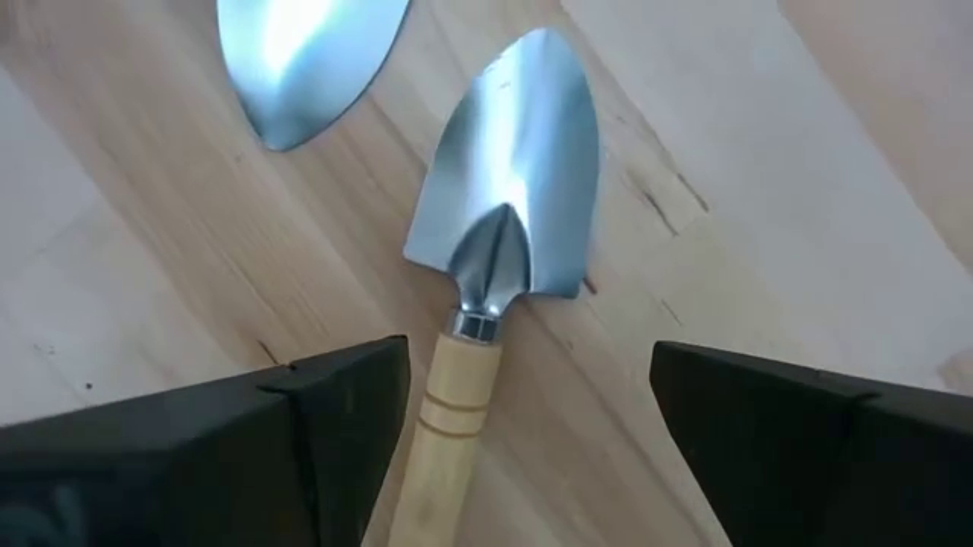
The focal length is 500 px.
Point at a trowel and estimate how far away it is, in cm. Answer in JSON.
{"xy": [505, 210], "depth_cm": 12.9}
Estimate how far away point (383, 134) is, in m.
0.131
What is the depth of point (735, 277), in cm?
12.9
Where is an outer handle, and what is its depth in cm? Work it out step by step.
Position in the image: (464, 359)
Opposite edges: (414, 438), (475, 453)
Size in pixels = √((475 − 414)² + (453 − 438)²) = 63 px
Physical size ≈ 1.6 cm
Depth = focal length × physical size ÷ size in pixels = 500 × 1.6 ÷ 63 = 12.7 cm
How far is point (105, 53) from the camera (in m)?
0.132
